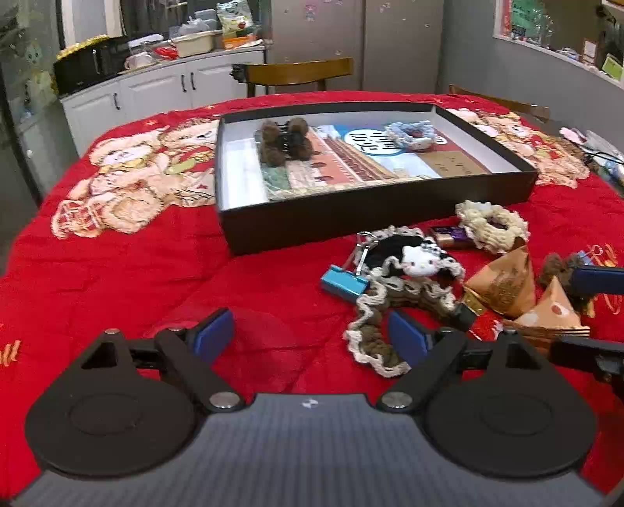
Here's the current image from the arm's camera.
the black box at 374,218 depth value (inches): 8.6
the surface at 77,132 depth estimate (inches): 52.5
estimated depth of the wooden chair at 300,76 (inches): 38.0
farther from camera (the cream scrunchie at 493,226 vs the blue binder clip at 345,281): cream scrunchie
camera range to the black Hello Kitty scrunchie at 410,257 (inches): 6.4
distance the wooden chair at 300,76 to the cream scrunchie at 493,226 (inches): 38.9
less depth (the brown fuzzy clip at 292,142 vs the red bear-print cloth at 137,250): red bear-print cloth
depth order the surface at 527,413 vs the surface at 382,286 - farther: surface at 382,286
